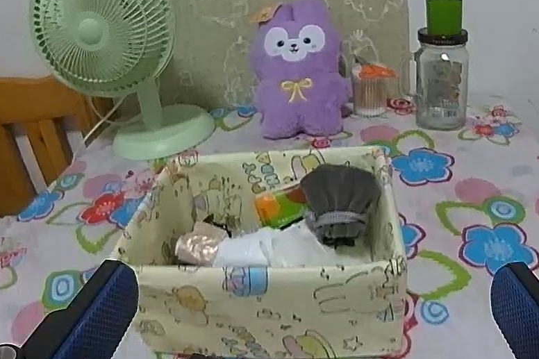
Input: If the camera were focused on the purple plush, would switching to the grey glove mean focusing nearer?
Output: Yes
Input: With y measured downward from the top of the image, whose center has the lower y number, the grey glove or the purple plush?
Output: The purple plush
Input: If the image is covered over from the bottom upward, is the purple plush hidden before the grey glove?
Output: No
